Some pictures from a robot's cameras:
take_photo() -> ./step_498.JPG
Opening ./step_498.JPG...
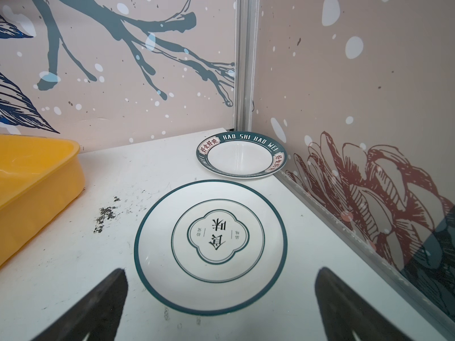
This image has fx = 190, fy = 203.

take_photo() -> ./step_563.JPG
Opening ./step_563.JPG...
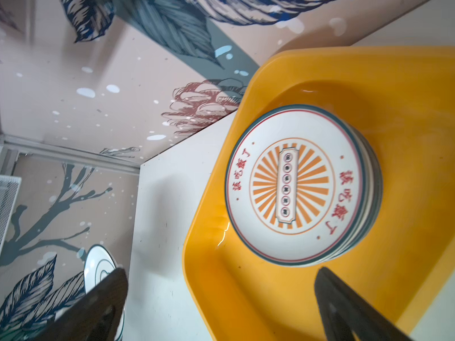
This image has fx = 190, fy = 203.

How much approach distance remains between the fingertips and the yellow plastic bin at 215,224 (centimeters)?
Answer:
20.2 centimetres
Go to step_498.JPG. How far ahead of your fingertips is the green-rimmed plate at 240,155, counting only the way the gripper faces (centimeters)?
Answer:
31.4 centimetres
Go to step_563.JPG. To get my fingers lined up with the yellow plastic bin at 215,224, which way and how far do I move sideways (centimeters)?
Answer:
0.7 centimetres to the left
